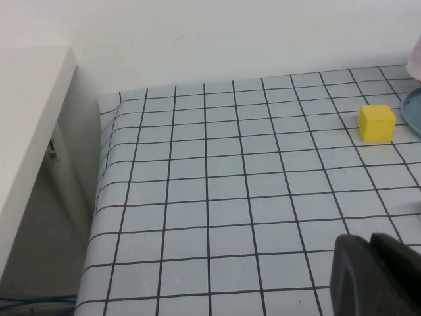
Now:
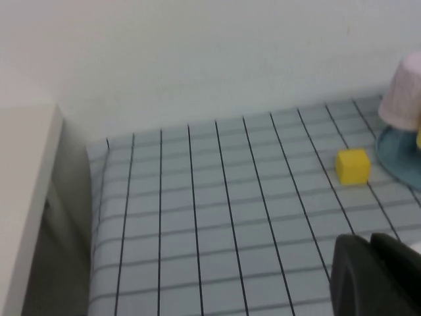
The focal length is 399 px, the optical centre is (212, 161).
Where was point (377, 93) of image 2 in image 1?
[402, 61]
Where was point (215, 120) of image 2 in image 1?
[232, 81]
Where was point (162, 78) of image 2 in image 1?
[179, 28]
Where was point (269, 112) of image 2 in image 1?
[289, 75]
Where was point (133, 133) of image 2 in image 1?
[147, 89]
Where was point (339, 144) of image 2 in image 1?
[362, 105]
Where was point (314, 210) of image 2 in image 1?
[334, 167]
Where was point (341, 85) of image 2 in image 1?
[367, 49]
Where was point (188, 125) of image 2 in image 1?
[203, 83]
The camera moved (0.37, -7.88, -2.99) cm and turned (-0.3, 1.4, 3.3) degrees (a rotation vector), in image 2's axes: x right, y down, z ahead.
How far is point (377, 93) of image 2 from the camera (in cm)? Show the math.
Match in image 1: (402, 61)
Lens distortion: small
With the camera's turn undone = (402, 61) rotated by (0.3, -1.4, -3.3) degrees = (384, 49)
Parallax in y = 49 - 93 = -44 px
Pixels from centre = 49 - 161 = -112 px
Depth = (focal length * move down - pixels from centre * move ahead) / parallax = (399 * (-7.88) - (-112) * (-2.99)) / (-44) = (-3144.12 - 334.88) / (-44) = -3479 / (-44) = 79.1 cm
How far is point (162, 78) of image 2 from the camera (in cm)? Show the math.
Match in image 1: (179, 28)
Lens distortion: small
With the camera's turn undone = (179, 28) rotated by (0.3, -1.4, -3.3) degrees = (161, 28)
Parallax in y = 28 - 78 = -50 px
Pixels from centre = 28 - 161 = -133 px
Depth = (focal length * move down - pixels from centre * move ahead) / parallax = (399 * (-7.88) - (-133) * (-2.99)) / (-50) = (-3144.12 - 397.67) / (-50) = -3541.79 / (-50) = 70.8 cm
